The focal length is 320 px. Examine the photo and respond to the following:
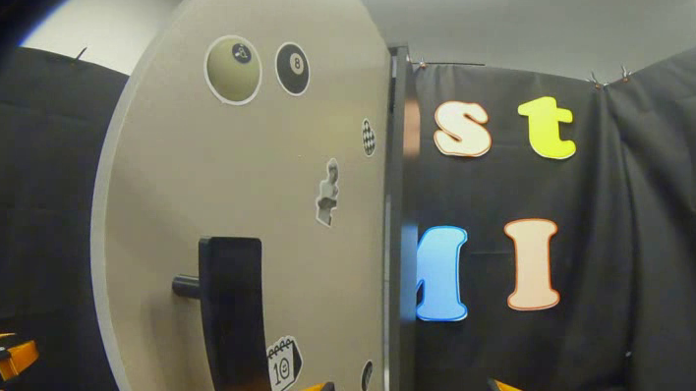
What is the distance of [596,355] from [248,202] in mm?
994

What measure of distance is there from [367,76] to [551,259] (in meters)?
0.761

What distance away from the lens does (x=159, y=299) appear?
117 millimetres

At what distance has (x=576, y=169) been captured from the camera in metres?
0.812

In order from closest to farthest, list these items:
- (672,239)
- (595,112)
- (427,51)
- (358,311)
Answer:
(358,311), (672,239), (595,112), (427,51)

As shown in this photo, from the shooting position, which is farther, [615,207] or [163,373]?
[615,207]

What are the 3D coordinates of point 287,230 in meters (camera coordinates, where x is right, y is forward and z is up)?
(-0.042, 0.212, -0.026)

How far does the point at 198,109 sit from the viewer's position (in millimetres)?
150

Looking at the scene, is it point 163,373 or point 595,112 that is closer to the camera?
point 163,373

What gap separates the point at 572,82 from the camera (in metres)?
0.943

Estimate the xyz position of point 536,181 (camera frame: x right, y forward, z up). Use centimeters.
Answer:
(56.1, 83.2, 7.3)

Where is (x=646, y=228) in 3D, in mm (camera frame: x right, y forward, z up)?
(811, 574, -51)

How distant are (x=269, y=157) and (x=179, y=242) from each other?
90mm

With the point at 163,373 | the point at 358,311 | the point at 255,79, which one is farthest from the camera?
the point at 358,311

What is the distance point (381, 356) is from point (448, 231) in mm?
526

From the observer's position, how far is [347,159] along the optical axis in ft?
1.007

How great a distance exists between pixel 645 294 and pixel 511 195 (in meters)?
0.517

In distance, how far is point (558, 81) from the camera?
960 millimetres

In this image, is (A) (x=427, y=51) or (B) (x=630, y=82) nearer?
(B) (x=630, y=82)

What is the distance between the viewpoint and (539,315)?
0.691m

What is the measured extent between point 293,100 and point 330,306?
0.191 metres

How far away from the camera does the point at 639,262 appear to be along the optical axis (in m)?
0.566

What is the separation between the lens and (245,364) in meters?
0.113
